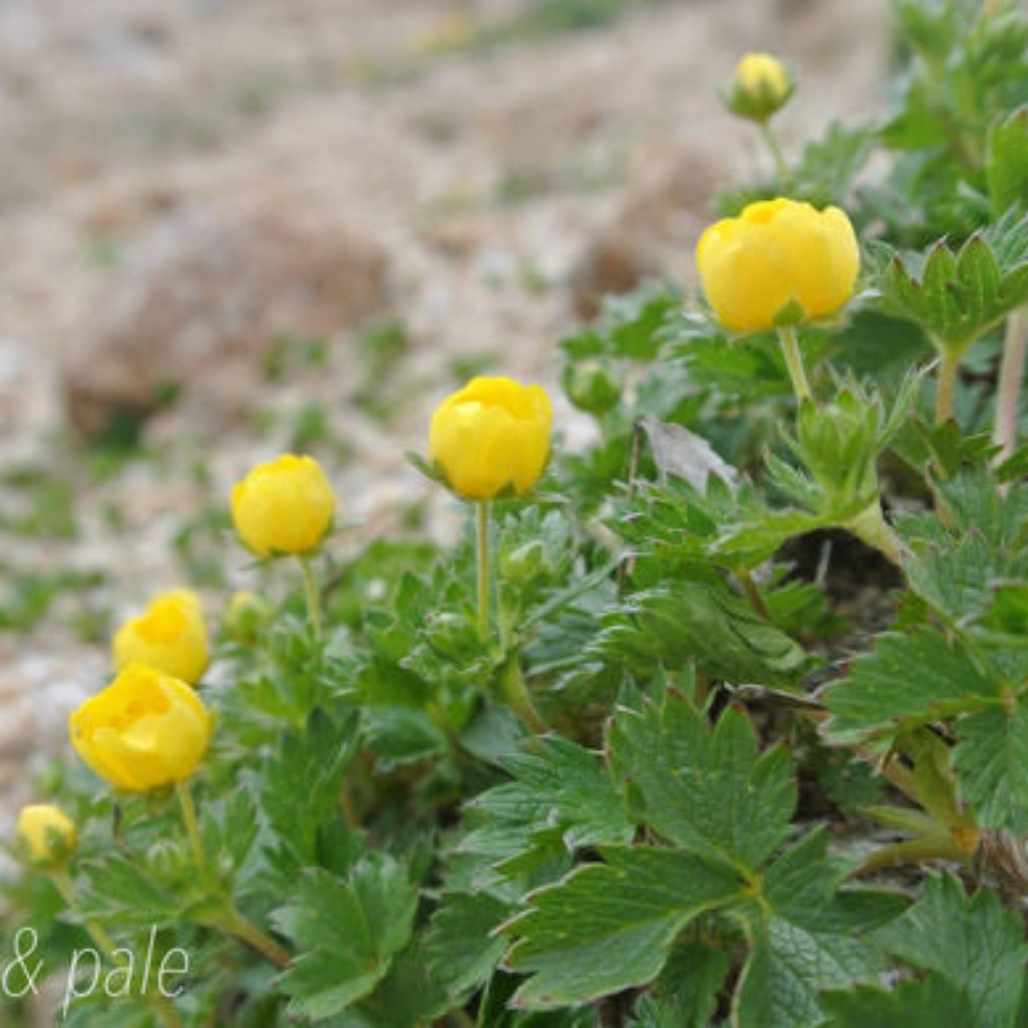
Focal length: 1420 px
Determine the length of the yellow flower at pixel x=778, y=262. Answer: 1.8 cm
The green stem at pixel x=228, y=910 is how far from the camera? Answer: 18.3 cm
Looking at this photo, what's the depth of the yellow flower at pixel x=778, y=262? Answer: 15.7 cm
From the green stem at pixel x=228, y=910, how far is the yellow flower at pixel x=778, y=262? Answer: 10.6 cm
